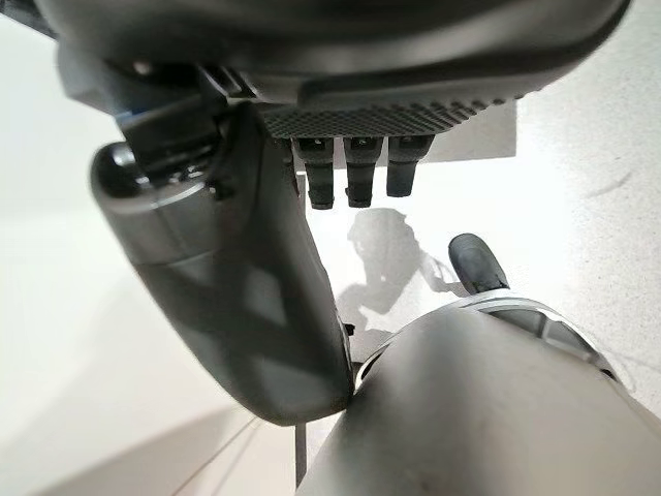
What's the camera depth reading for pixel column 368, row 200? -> 0.185 meters
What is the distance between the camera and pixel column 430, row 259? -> 0.628 meters
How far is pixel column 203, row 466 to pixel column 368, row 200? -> 0.384 meters
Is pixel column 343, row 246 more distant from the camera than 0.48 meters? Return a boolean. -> true
